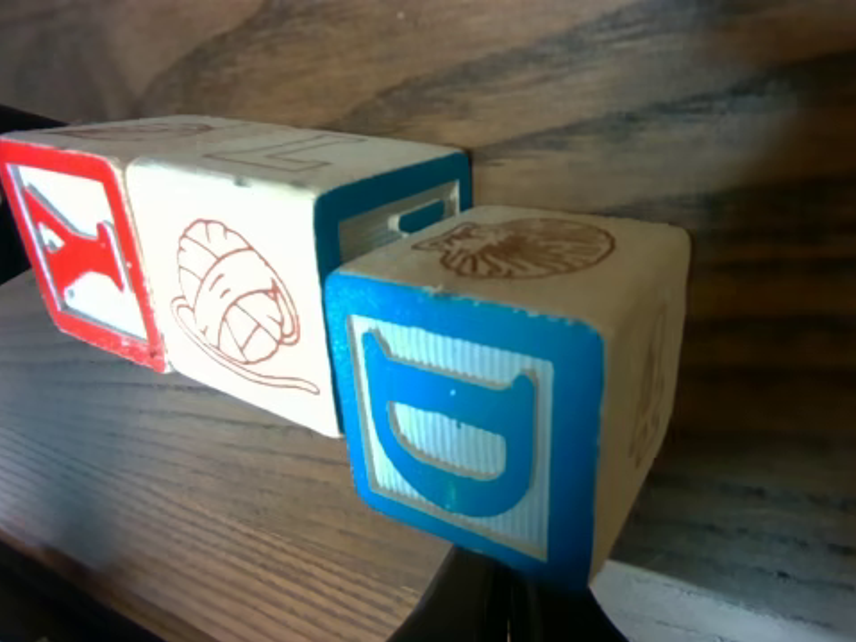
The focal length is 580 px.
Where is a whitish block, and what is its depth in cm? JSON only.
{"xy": [504, 319], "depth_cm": 4.9}
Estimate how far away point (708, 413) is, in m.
0.076
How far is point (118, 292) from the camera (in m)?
0.078
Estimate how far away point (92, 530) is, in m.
0.215
